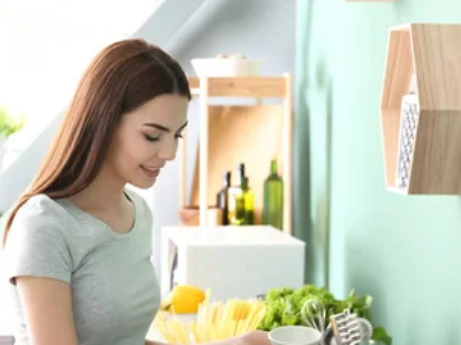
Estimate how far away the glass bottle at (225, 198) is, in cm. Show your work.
Endpoints: (226, 171), (224, 225)
True size ≈ 18.5 cm
Size in the image = sqrt((226 - 224)^2 + (225 - 171)^2) = 54 px
Focal length ≈ 1070 px
Distance = focal length * true size / size in the image = 1070 * 18.5 / 54 = 366.6 cm
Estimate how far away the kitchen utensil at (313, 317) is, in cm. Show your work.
Endpoints: (315, 297), (315, 329)
True size ≈ 7.2 cm
Size in the image = 329 - 297 = 32 px
Distance = focal length * true size / size in the image = 1070 * 7.2 / 32 = 240.8 cm
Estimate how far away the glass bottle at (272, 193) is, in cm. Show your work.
Endpoints: (272, 159), (272, 226)
True size ≈ 23.9 cm
Size in the image = 226 - 159 = 67 px
Distance = focal length * true size / size in the image = 1070 * 23.9 / 67 = 381.7 cm
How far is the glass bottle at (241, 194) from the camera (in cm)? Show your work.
Endpoints: (241, 163), (241, 225)
True size ≈ 21.6 cm
Size in the image = 225 - 163 = 62 px
Distance = focal length * true size / size in the image = 1070 * 21.6 / 62 = 372.8 cm
